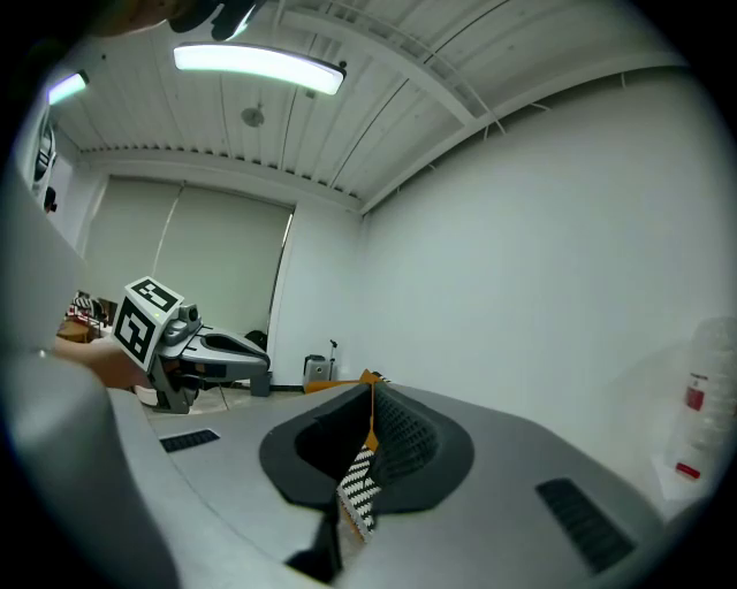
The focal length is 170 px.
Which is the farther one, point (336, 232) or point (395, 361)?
point (336, 232)

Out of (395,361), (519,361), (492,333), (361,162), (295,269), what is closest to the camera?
(519,361)

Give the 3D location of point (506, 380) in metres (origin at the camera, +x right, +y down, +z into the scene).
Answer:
(0.795, 0.507, 0.805)

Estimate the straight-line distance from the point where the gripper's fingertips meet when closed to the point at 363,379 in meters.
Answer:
1.865

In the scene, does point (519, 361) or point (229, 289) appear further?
point (229, 289)

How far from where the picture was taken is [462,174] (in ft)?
4.397

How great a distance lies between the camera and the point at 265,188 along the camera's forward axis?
7.545ft

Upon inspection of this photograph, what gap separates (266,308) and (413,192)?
8.711ft

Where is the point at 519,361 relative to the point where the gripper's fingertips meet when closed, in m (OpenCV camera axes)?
(0.850, 0.332, 0.660)

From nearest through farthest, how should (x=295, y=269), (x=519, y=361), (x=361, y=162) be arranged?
(x=519, y=361) → (x=361, y=162) → (x=295, y=269)

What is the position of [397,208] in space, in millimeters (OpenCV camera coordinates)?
(367, -1132, 2168)

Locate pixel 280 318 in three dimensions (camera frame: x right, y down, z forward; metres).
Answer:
(-1.292, 0.351, 2.333)

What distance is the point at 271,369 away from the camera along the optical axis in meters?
2.218

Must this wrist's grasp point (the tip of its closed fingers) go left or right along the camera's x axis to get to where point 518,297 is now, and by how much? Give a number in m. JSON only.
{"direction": "right", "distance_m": 0.887}

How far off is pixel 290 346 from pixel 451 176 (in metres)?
2.931

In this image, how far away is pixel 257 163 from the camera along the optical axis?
78.77 inches

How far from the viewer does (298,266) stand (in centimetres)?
247.1

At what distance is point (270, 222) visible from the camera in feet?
8.166

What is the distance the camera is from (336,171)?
2.213m

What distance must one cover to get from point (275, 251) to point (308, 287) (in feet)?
2.656

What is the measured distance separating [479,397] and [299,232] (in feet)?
9.407

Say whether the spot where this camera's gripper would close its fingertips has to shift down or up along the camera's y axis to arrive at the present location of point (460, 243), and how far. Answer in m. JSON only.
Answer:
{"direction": "up", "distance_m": 0.463}

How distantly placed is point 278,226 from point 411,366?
2.789 meters

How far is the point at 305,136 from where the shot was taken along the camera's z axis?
1.606m

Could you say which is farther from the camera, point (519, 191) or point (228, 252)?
point (228, 252)

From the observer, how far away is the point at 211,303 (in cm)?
208.0

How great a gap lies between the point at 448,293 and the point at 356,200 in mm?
2373
